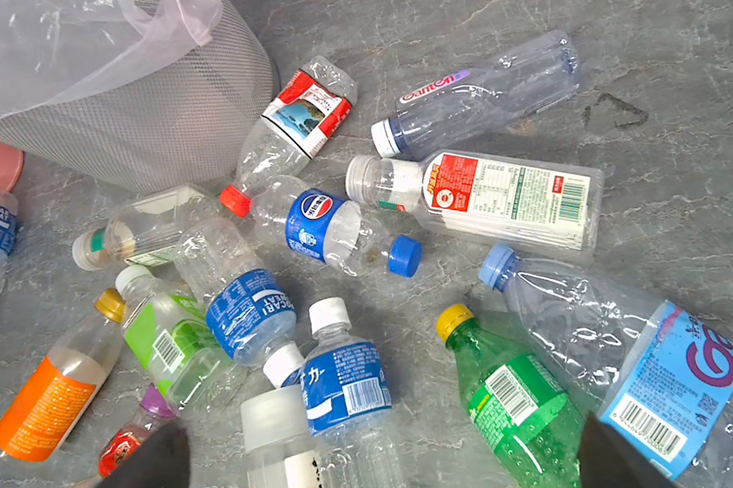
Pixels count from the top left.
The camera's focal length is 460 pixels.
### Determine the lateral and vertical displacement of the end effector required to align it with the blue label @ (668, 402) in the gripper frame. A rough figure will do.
7 inches to the right / 6 inches down.

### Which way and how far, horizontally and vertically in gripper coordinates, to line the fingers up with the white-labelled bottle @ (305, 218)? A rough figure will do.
2 inches to the left / 4 inches down.

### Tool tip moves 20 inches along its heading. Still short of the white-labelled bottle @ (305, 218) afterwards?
Nope.

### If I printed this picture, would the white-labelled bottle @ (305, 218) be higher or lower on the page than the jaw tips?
Higher.

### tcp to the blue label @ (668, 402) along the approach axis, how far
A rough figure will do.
5 inches.

